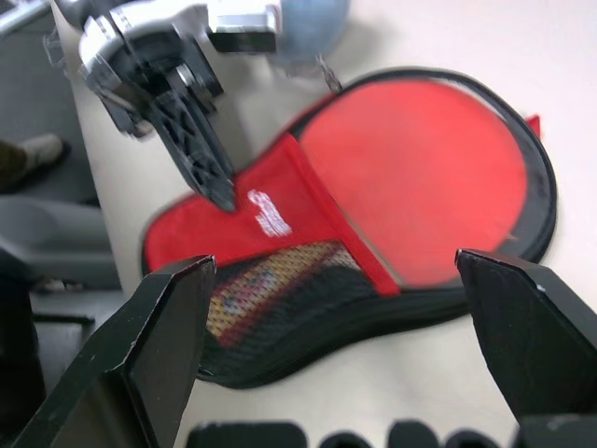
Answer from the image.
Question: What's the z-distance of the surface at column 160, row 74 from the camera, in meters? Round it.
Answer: 0.20 m

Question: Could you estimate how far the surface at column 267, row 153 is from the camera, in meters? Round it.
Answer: 0.24 m

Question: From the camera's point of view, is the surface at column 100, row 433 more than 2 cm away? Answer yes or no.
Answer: Yes

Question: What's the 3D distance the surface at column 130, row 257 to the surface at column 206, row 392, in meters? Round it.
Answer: 0.09 m

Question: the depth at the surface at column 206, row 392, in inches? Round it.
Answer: 8 in

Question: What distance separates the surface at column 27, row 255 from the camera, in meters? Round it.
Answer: 0.36 m

